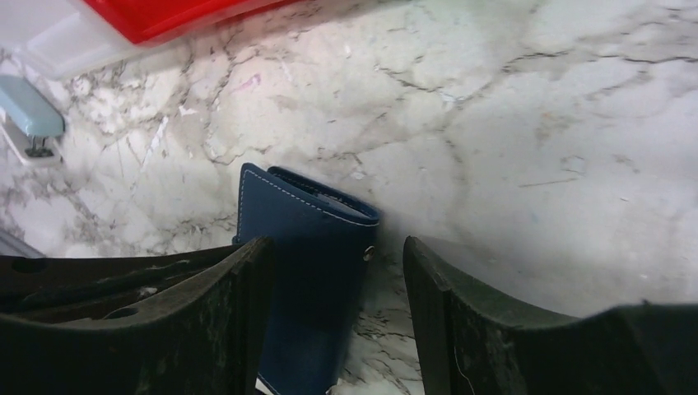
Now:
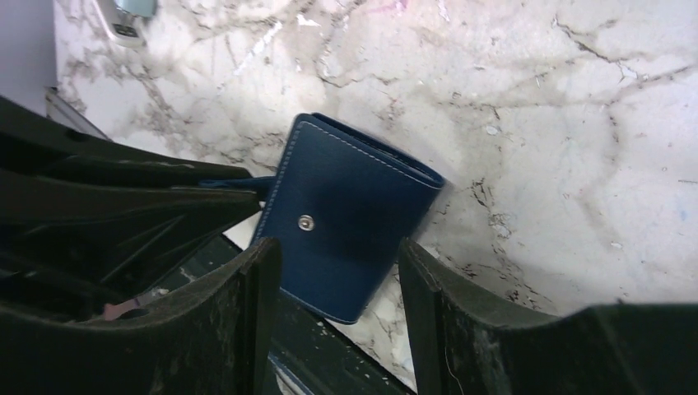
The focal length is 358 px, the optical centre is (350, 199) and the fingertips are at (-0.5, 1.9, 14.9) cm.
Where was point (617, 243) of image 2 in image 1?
[493, 259]
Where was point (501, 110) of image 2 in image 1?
[360, 155]
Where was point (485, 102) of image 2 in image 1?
[345, 150]
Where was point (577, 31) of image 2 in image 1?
[397, 71]
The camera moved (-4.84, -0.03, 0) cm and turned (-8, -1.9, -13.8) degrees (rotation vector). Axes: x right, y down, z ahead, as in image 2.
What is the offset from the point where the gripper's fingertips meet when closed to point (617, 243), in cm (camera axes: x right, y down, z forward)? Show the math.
Match in image 1: (493, 259)
Lens distortion: small
Without the rotation = (493, 259) rotated by (8, 1.9, 13.8) degrees = (491, 243)
Disparity in x = 491 - 617 = -126 px
Pixels from centre = 491 - 350 = 141 px
Depth = (focal length * move right - pixels from centre * move ahead) / disparity = (358 * (-4.84) - 141 * 0) / (-126) = (-1732.72 - 0) / (-126) = -1732.72 / (-126) = 13.8 cm
Right of the camera ≈ 10.5 cm
Down from the camera ≈ 1.7 cm
From the fingertips = (right, down, depth) - fingertips = (10.5, 1.7, 13.8) - (-0.5, 1.9, 14.9) = (11.0, -0.2, -1.1) cm
If I closed now, would that point be between the fingertips? no
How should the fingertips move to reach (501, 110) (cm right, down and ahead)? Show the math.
Match in image 1: (360, 155)
Lens distortion: small
Without the rotation = (360, 155) rotated by (8, 1.9, 13.8) degrees = (389, 109)
Disparity in x = 389 - 501 = -112 px
Pixels from centre = 389 - 350 = 39 px
Depth = (focal length * move right - pixels from centre * move ahead) / disparity = (358 * (-4.84) - 39 * 0) / (-112) = (-1732.72 - 0) / (-112) = -1732.72 / (-112) = 15.5 cm
Right of the camera = (x - centre x) * depth / focal length = (501 - 350) * 15.5 / 358 = 6.5 cm
Down from the camera = (y - centre y) * depth / focal length = (110 - 199) * 15.5 / 358 = -3.9 cm
From the fingertips = (right, down, depth) - fingertips = (6.5, -3.9, 15.5) - (-0.5, 1.9, 14.9) = (7.0, -5.8, 0.6) cm
If I closed now, would that point be between the fingertips? no
